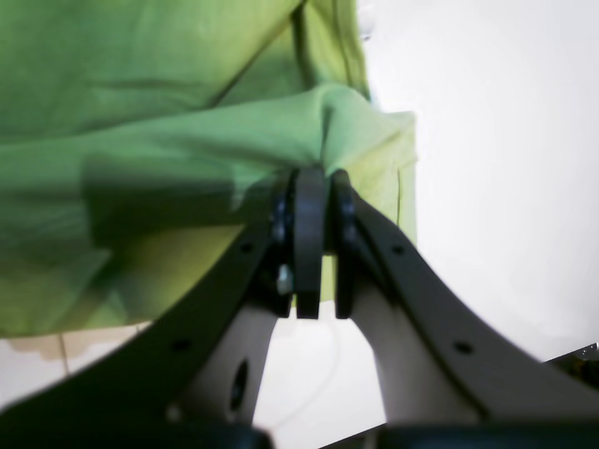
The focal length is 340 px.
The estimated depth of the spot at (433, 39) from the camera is 6.8 inches.
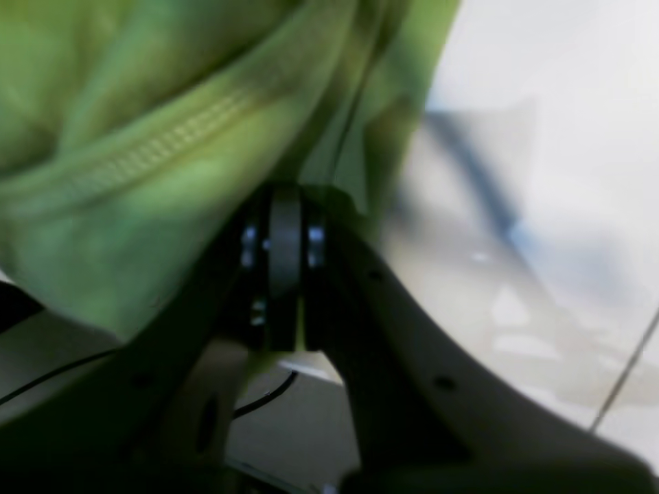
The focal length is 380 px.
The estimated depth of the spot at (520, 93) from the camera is 3.7 inches.
